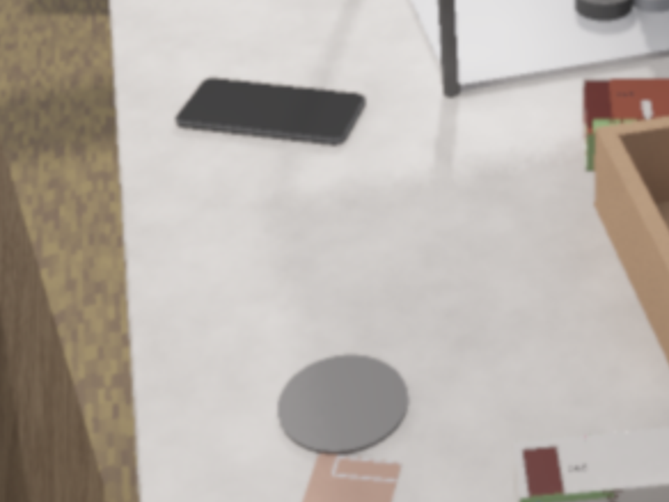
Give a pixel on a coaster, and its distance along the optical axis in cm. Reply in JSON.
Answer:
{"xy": [342, 404], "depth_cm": 87.4}

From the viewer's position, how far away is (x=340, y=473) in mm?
834

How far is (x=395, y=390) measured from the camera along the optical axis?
0.88 metres

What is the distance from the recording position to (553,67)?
1.15m

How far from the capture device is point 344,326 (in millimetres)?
936
